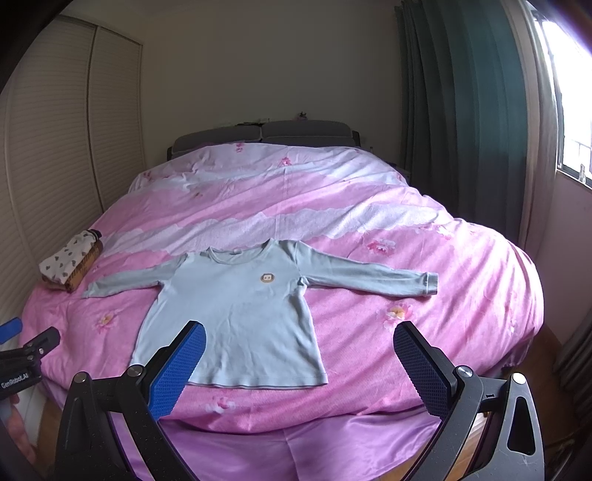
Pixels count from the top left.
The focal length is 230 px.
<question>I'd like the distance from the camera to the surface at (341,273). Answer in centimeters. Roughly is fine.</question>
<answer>The depth is 48 centimeters.</answer>
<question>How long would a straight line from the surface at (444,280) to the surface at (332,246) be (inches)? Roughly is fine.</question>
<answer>Around 11 inches.</answer>
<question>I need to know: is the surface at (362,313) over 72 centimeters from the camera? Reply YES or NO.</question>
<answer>NO.</answer>
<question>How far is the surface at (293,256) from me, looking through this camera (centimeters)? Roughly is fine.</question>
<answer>54 centimeters from the camera.</answer>
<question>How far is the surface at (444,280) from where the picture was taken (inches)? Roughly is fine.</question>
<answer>17 inches.</answer>
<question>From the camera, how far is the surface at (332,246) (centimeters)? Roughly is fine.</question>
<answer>I'd estimate 56 centimeters.</answer>
